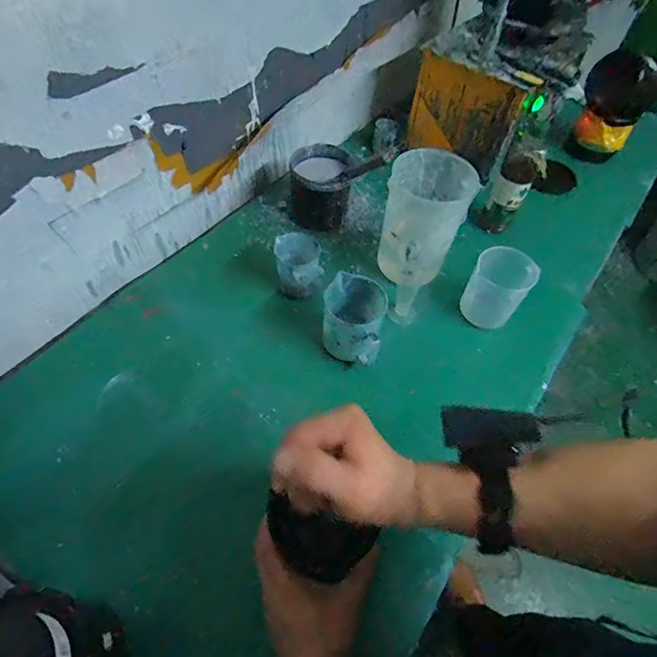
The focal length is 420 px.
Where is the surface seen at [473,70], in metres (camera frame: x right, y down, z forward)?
(0.285, -0.507, 0.819)

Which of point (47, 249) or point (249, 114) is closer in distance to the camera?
point (47, 249)

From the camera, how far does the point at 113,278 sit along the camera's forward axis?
2.398ft

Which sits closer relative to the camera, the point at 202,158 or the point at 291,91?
the point at 202,158

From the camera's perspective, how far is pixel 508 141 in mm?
864

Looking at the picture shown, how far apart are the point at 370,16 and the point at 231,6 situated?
399 mm

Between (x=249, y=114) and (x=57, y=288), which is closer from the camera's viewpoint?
(x=57, y=288)

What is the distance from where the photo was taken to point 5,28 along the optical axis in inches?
17.54

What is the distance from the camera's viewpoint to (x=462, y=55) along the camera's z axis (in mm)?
829

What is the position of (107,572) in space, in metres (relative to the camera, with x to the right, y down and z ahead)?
(-0.272, 0.301, 0.516)

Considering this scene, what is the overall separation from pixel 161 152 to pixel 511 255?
1.933ft

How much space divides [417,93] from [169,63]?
1.826ft

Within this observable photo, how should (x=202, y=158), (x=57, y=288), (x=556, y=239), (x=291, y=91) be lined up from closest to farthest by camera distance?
(x=57, y=288)
(x=202, y=158)
(x=291, y=91)
(x=556, y=239)

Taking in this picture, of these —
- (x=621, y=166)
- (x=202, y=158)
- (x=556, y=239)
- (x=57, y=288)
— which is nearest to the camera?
(x=57, y=288)

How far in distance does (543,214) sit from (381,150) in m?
0.403

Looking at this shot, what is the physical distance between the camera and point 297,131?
902mm

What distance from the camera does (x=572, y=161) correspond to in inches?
41.24

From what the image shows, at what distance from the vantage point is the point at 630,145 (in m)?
0.977

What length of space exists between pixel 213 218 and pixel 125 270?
205mm

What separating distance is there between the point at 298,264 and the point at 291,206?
0.694ft

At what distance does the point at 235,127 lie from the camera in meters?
0.770

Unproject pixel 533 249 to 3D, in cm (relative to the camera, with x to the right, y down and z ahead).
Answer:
(46.9, -18.1, 95.5)

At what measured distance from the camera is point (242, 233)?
813mm
